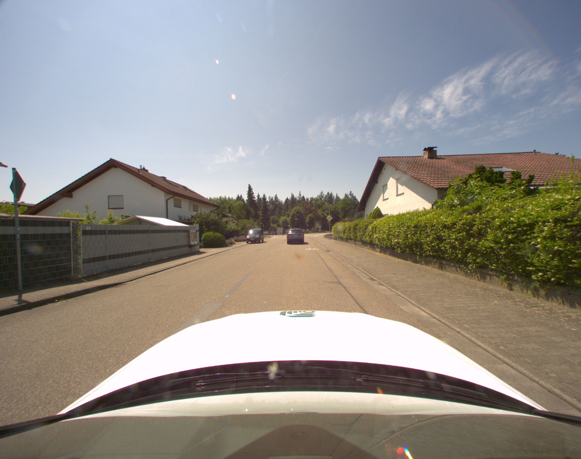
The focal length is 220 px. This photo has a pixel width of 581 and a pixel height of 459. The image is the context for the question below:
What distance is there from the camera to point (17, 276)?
5.99 meters

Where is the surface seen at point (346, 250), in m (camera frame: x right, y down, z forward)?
(3.43, 1.46, 14.31)

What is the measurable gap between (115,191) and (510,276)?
27.1 m

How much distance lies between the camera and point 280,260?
10457mm

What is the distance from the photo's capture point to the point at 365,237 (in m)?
14.0

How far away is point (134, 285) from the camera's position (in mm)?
6659

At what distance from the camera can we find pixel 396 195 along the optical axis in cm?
1834

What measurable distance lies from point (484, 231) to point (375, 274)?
3.04 meters

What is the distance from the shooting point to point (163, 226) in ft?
44.6

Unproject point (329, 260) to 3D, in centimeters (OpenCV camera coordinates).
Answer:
(167, 152, 1047)

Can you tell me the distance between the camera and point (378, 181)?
22.1 meters

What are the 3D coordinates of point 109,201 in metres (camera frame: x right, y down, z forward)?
(-17.57, -2.54, 20.65)

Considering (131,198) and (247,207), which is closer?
(131,198)

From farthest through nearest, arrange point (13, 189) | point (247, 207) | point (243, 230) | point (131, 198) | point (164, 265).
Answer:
point (247, 207)
point (243, 230)
point (131, 198)
point (164, 265)
point (13, 189)

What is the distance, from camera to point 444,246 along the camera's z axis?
6.57 m

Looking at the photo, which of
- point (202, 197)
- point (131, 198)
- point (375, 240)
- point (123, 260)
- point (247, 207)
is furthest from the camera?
point (247, 207)

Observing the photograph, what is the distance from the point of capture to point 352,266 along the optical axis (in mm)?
8860

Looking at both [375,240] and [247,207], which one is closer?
[375,240]

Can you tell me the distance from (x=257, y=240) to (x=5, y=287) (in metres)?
20.3

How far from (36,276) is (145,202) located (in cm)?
1600

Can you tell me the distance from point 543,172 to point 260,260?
18799mm

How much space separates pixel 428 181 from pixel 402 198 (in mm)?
4308

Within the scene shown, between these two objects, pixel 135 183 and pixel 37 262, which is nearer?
pixel 37 262
